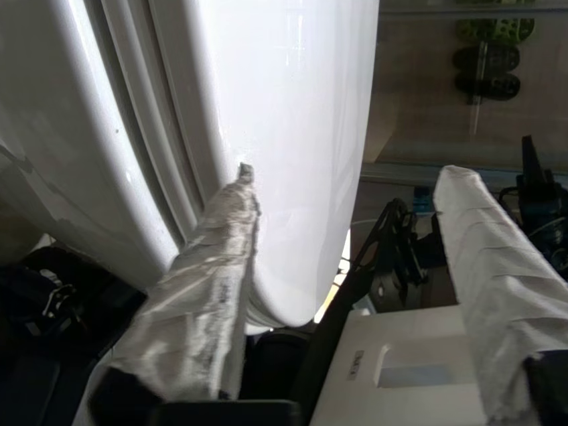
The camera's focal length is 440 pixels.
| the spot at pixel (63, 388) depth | 0.399 m |
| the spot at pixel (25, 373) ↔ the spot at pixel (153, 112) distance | 0.365 m |
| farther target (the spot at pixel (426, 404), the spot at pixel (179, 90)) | the spot at pixel (426, 404) |
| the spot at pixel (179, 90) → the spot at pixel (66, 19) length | 0.041 m |
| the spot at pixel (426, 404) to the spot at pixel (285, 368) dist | 0.168 m |
